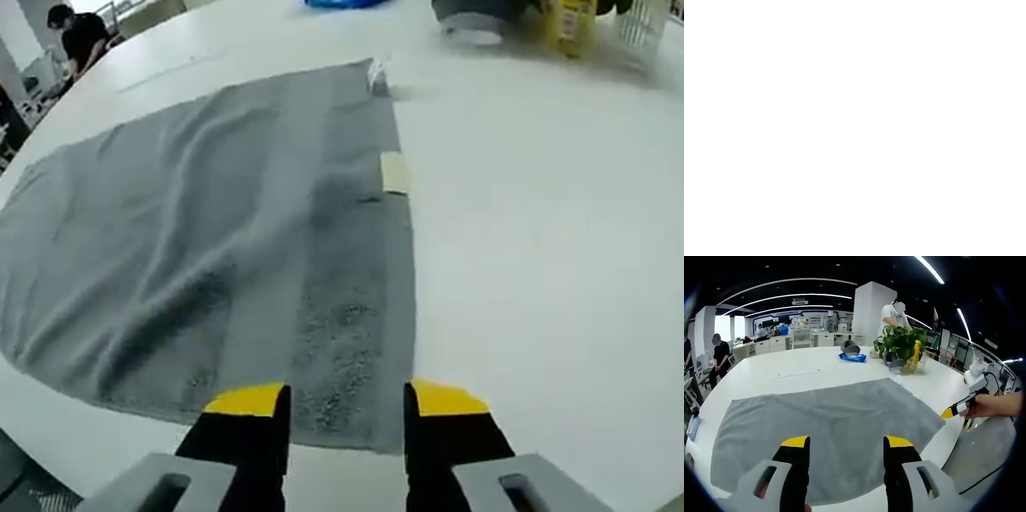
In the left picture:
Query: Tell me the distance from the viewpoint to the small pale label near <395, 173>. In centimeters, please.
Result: roughly 20.9cm
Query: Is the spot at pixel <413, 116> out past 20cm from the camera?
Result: yes
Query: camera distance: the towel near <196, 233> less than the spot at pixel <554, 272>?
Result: no
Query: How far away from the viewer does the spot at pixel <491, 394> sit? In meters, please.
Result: roughly 0.130m
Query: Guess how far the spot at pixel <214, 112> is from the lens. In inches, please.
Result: roughly 11.8in
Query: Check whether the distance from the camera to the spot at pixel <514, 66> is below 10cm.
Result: no
